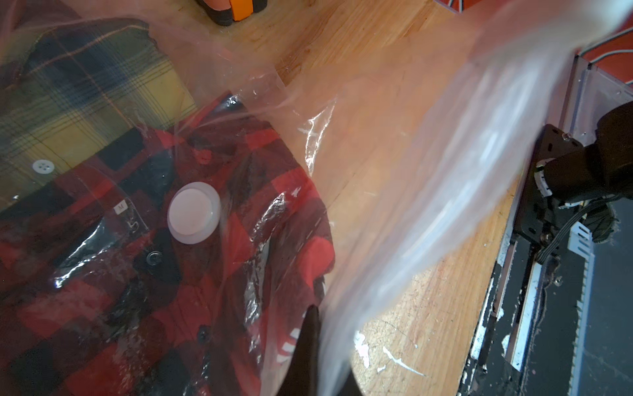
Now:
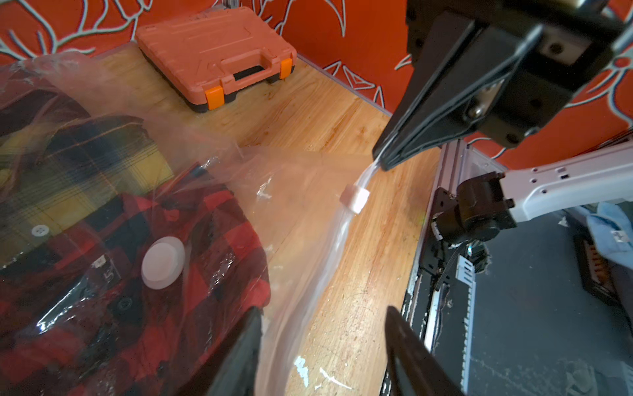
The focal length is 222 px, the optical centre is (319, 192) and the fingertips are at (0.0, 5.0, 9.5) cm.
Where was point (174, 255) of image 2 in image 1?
[207, 205]
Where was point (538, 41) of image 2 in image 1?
out of view
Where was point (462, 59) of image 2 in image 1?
out of view
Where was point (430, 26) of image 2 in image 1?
out of view
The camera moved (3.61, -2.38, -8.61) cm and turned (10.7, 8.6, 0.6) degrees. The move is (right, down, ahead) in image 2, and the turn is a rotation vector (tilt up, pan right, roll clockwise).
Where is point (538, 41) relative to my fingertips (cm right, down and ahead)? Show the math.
Match in image 1: out of view, so can't triangulate
Estimated depth ≈ 11.4 cm
Right of the camera ≈ 11.3 cm
Down from the camera ≈ -7.3 cm
Offset = (right, down, depth) − fingertips = (11.3, -7.3, 11.4) − (0.0, 5.0, 9.5) = (11.3, -12.3, 1.9) cm
Would the fingertips close on that exact spot? no
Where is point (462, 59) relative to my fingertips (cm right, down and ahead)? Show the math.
Match in image 1: out of view, so can't triangulate
Estimated depth ≈ 11.9 cm
Right of the camera ≈ 7.6 cm
Down from the camera ≈ -6.7 cm
Offset = (right, down, depth) − fingertips = (7.6, -6.7, 11.9) − (0.0, 5.0, 9.5) = (7.6, -11.7, 2.4) cm
Would the fingertips close on that exact spot? no
